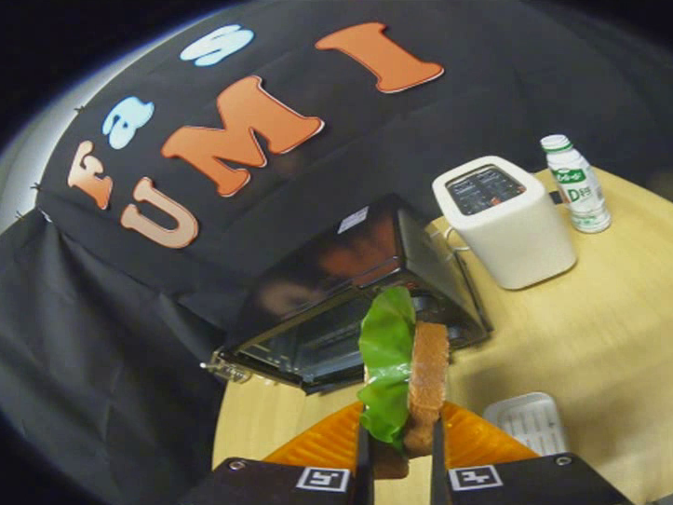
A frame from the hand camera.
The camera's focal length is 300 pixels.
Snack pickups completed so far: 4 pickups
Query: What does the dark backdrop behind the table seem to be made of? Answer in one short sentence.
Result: It seems to be made of fabric.
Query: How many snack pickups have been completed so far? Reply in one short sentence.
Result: So far, 4 pickups have been completed.
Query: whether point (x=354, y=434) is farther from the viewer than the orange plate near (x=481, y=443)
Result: yes
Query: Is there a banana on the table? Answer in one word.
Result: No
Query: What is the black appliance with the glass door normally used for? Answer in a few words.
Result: Toasting or baking food
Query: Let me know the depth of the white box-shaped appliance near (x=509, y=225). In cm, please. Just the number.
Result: 29.6
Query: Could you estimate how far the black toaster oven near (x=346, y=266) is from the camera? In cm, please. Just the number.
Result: 34.3
